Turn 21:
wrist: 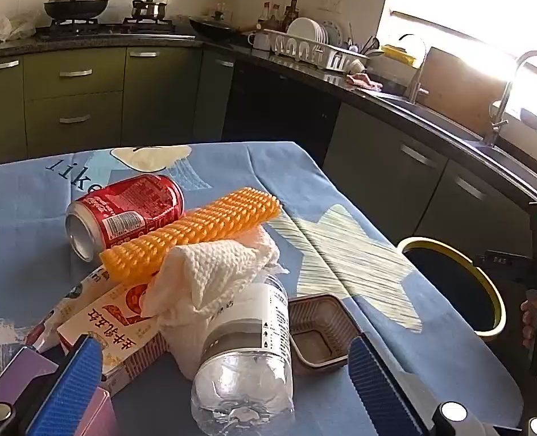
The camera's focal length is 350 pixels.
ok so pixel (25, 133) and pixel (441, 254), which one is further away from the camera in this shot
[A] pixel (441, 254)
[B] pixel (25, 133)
B
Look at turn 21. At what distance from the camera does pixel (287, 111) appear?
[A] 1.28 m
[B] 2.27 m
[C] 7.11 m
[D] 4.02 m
A
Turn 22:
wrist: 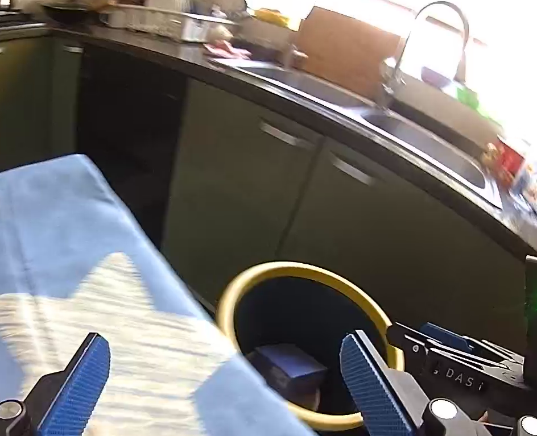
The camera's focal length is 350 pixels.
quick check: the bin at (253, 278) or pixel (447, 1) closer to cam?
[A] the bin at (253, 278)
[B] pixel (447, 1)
A
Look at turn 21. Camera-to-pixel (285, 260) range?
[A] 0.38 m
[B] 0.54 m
A
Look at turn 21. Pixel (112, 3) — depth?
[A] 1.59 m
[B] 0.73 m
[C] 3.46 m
A
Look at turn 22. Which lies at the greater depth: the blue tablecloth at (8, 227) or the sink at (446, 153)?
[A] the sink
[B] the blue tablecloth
A
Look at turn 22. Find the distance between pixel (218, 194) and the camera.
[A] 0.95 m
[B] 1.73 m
A
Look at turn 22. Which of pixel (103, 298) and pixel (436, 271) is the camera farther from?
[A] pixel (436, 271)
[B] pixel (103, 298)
A
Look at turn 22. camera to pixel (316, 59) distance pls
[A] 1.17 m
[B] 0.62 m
A
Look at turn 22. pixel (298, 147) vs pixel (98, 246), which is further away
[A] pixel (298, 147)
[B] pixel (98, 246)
A
